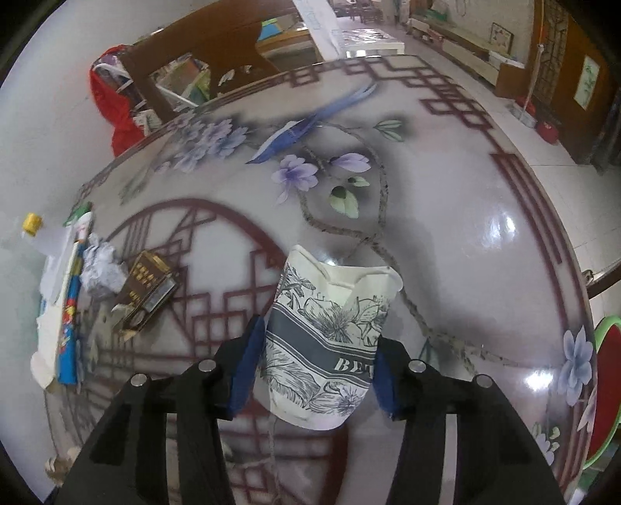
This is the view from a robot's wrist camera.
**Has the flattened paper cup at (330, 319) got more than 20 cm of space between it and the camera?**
No.

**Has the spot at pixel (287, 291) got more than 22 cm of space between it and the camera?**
No.

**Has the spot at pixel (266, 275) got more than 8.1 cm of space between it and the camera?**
Yes.

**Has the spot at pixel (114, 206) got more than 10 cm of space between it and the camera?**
Yes.

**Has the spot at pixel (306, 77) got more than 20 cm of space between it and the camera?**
Yes.

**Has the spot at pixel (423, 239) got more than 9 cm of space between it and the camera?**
Yes.

